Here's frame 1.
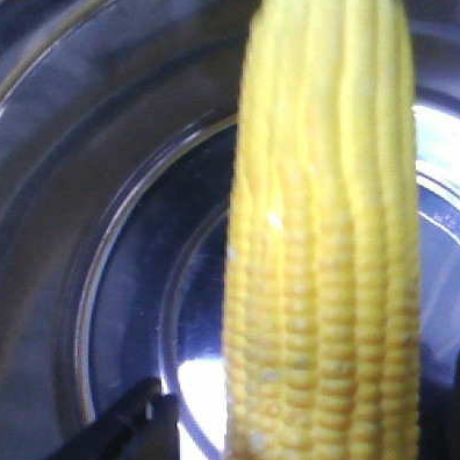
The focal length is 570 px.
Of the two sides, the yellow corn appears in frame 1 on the right.
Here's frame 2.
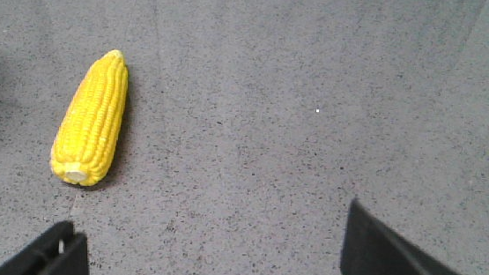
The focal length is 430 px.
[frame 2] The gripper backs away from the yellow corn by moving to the right.
